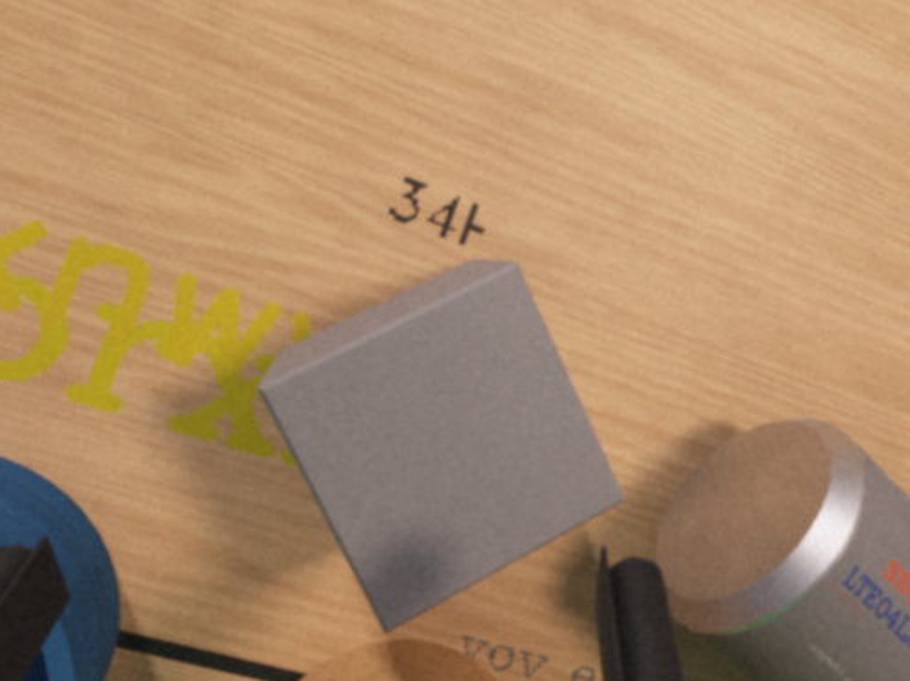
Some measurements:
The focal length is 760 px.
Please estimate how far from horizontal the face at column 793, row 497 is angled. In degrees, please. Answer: 90
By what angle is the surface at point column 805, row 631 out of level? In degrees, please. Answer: 25
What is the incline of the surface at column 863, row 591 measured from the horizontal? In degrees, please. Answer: 4
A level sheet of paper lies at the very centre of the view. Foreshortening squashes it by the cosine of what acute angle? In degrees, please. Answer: 10
